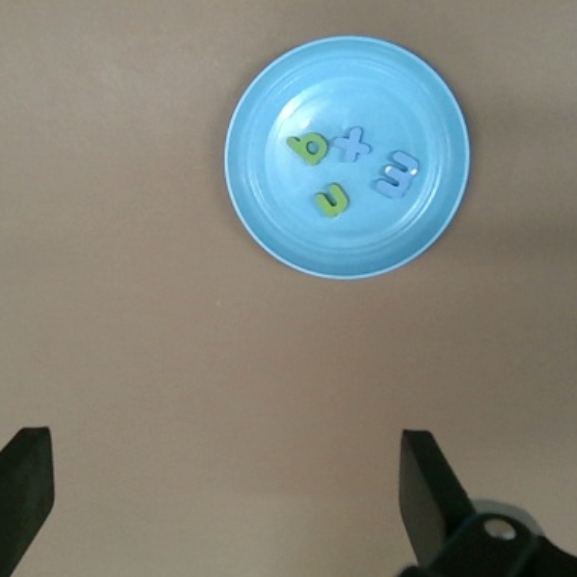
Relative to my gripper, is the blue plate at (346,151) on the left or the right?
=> Right.
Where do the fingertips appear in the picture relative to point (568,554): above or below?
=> Above.
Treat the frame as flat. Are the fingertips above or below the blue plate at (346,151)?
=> Below.
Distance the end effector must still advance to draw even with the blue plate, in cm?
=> 34.3 centimeters.
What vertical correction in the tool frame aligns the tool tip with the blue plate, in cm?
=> Up: 10.9 centimeters.
